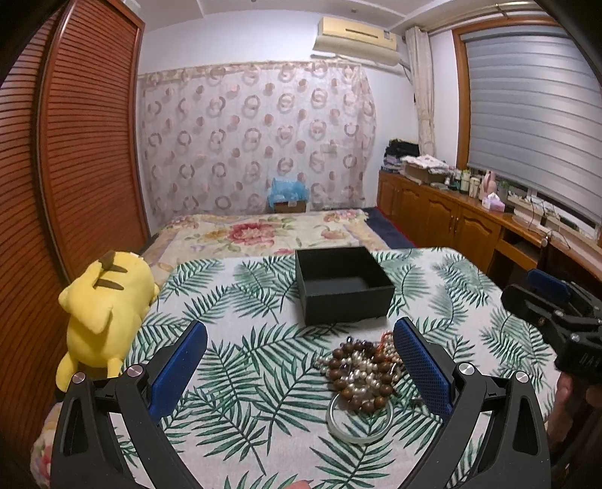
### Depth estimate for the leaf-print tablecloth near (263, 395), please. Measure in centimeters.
22.0 centimeters

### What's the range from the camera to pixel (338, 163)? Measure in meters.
2.154 meters

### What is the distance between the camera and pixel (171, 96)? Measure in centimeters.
152.5 centimeters

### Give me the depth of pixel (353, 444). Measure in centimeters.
16.6 centimeters

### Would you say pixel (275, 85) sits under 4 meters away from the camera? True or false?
True

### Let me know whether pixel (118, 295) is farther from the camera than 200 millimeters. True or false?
True

